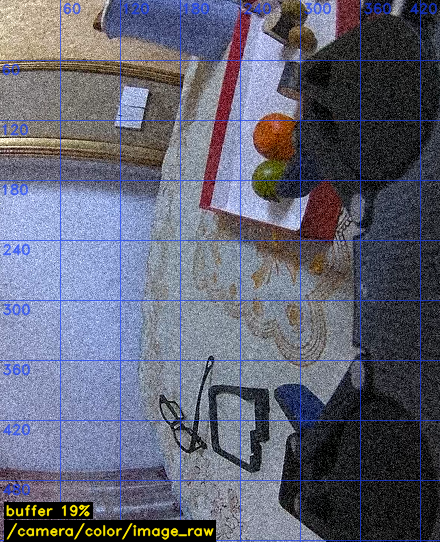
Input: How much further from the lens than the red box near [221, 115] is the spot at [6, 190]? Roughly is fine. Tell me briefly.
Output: Approximately 17 in.
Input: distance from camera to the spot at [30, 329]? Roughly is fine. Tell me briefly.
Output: 32 in from the camera.
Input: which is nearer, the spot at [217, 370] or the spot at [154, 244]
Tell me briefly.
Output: I'd say the spot at [217, 370].
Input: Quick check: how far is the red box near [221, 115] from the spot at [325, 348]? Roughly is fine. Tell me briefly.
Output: Looks like 11 in.
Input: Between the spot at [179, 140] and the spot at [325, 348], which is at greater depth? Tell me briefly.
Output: I'd go with the spot at [179, 140].
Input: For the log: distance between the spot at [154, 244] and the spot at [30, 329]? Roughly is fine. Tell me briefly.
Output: It's about 23 in.
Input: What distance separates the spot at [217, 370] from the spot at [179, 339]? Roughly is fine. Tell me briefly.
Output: I'd say 6 in.
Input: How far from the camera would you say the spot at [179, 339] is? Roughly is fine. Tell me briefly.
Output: Depth: 18 in.
